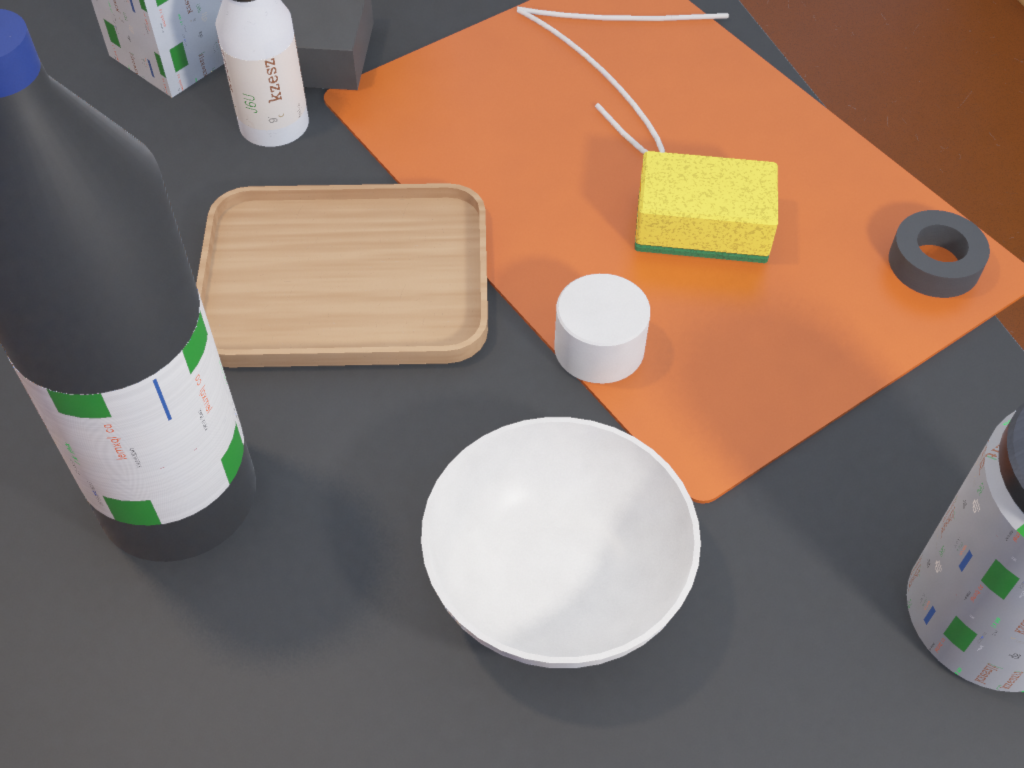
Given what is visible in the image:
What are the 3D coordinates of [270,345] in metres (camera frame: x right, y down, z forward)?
(-0.146, -0.023, 0.729)

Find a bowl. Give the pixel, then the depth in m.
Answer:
[560,542], 0.653 m

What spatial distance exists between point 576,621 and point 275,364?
241 mm

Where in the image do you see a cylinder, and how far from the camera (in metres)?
(601,328), 0.692 metres

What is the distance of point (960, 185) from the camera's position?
203.4cm

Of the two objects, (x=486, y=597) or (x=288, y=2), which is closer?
(x=486, y=597)

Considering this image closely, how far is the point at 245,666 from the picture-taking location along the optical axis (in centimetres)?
61.4

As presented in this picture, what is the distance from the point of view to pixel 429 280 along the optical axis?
76.0 centimetres

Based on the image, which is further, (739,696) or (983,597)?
(739,696)

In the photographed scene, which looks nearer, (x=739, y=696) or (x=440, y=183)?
(x=739, y=696)

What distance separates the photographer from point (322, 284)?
2.484ft

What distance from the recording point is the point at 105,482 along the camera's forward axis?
1.920ft

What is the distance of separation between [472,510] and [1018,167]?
5.661ft

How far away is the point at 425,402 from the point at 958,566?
0.308 meters

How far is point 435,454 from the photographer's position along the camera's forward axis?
69.0 cm

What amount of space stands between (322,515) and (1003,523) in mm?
349

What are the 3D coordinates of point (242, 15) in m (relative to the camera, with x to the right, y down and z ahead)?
(-0.170, -0.232, 0.760)

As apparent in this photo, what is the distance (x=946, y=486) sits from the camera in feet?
2.230

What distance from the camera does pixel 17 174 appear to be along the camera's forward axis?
1.455 feet
